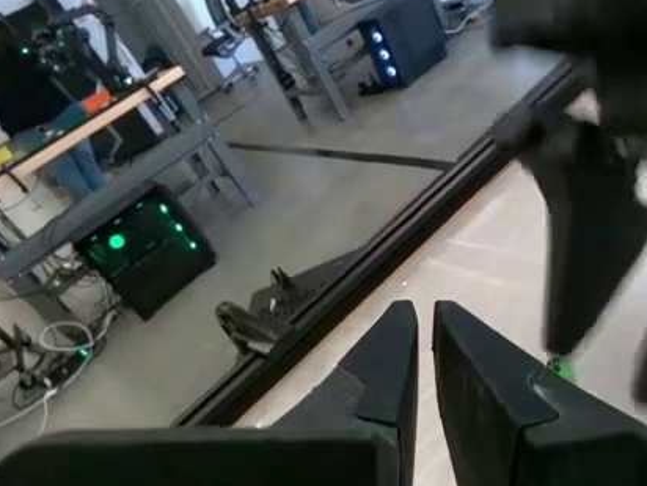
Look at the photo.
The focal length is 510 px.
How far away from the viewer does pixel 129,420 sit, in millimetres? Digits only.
2083
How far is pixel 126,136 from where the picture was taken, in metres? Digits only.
2.682
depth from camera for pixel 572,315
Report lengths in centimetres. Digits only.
17.1
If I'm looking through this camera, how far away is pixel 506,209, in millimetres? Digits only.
389
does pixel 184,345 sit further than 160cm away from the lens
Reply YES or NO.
YES
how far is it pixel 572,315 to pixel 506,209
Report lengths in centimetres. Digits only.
23.1
